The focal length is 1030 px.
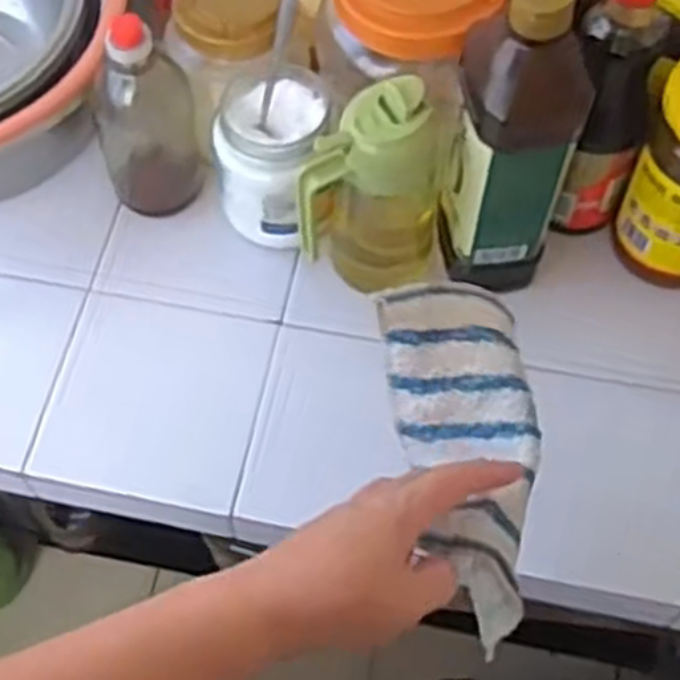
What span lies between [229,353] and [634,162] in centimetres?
31.8

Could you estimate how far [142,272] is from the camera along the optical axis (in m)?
0.788

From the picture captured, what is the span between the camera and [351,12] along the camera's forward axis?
26.93 inches

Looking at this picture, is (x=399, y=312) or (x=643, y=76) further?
(x=643, y=76)

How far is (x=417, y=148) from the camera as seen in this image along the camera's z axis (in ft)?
2.184

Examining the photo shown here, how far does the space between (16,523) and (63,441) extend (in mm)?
680

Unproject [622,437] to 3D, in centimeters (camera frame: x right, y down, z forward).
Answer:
(24.8, 8.5, 93.1)

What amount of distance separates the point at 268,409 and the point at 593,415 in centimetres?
33.7

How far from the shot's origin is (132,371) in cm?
75.5

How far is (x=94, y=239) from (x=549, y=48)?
389 millimetres

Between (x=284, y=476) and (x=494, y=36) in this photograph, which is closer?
(x=494, y=36)

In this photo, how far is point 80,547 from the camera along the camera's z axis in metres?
1.345

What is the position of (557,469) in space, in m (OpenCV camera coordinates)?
(0.196, 0.116, 0.957)

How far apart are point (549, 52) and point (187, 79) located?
0.905 ft

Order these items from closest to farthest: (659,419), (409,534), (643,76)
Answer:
(409,534)
(643,76)
(659,419)

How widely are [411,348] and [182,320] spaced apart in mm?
245

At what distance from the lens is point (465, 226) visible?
71.0 centimetres

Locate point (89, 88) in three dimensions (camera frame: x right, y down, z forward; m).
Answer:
(-0.177, -0.178, 0.712)

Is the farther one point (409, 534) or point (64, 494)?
point (64, 494)

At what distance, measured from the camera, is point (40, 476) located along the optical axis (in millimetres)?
715

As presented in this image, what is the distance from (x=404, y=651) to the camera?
1.336 m

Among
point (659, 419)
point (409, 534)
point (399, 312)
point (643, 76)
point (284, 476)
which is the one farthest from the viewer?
point (659, 419)

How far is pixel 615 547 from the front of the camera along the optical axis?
94.1cm
